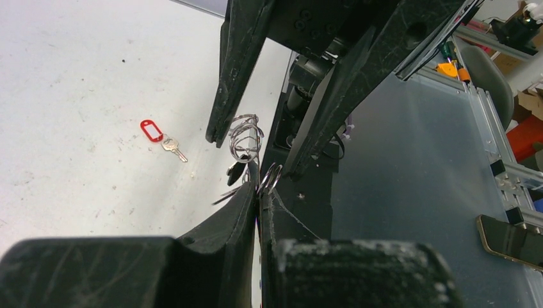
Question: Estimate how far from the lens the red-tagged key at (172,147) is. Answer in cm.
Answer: approx. 44.4cm

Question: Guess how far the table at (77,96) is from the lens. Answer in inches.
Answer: approx. 17.8in

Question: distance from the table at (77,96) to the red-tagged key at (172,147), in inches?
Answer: approx. 7.2in

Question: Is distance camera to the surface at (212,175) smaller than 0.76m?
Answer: yes

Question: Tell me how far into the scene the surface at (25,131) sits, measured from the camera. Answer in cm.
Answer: approx. 39.9cm

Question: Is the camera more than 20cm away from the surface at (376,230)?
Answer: yes

